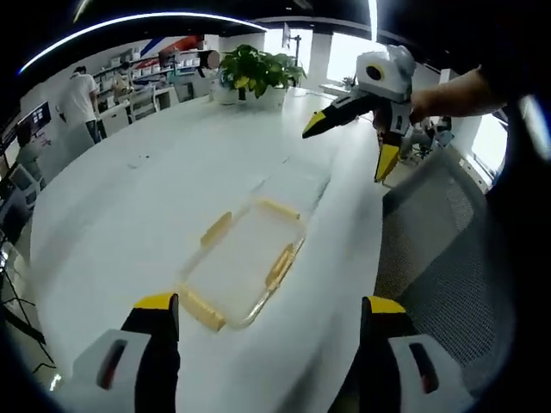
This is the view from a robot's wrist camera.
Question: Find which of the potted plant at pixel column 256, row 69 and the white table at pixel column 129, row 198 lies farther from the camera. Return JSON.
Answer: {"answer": "potted plant"}

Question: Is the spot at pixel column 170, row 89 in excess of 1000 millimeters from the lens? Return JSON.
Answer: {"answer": true}

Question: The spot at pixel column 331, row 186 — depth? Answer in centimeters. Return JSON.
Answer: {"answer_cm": 36}

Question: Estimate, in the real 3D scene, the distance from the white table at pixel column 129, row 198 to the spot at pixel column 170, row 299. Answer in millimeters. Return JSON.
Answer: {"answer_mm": 328}

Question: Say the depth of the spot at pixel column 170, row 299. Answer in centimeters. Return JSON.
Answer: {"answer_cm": 9}

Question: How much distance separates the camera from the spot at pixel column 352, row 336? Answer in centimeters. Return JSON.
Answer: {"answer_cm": 16}

